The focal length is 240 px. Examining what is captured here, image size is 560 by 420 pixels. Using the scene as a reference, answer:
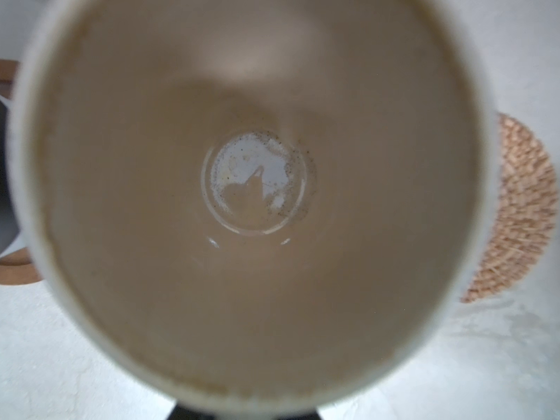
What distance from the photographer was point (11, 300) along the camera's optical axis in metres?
0.12

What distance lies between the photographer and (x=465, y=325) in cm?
17.1

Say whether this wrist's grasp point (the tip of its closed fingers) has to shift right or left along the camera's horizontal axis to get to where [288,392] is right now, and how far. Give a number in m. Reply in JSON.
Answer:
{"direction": "right", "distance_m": 0.016}

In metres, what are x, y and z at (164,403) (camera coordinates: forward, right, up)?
(0.138, -0.071, -0.111)

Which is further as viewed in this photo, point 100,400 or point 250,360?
point 100,400

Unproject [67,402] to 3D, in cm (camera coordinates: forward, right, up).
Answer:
(12.7, -12.8, -10.9)

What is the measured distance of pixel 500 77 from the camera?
16.0 centimetres

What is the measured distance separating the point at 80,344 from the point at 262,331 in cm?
13.7

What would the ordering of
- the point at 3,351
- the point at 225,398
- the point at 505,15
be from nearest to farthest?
the point at 225,398, the point at 3,351, the point at 505,15

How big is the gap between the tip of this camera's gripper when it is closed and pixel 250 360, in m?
0.04

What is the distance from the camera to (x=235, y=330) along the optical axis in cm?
6.3

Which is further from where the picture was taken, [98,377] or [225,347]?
[98,377]

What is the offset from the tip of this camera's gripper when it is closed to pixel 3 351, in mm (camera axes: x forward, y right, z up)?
(23, -148, -31)

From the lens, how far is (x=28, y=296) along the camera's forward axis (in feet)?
0.39

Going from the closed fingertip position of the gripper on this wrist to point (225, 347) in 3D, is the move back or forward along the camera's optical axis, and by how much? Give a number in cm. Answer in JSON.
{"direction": "back", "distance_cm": 3.8}

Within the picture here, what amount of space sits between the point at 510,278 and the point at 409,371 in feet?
0.27

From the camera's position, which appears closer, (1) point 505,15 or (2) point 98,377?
(2) point 98,377

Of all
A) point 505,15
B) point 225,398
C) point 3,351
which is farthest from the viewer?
point 505,15

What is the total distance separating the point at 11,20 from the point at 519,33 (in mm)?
292

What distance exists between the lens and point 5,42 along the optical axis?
0.10 meters

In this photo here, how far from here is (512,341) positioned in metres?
0.18

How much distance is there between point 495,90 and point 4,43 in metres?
0.28

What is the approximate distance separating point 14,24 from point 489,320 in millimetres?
327

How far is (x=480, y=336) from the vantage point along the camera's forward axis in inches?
6.83

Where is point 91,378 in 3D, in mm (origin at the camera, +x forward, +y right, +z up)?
(129, -114, -95)

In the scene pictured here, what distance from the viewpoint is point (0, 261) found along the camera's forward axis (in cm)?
10.6

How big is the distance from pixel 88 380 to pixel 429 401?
215 mm
